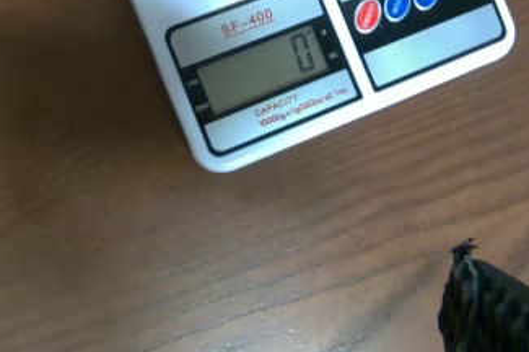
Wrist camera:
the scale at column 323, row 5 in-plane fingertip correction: 5 cm right, then 1 cm up.
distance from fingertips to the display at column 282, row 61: 13 cm.
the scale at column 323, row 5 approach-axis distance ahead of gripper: 15 cm.
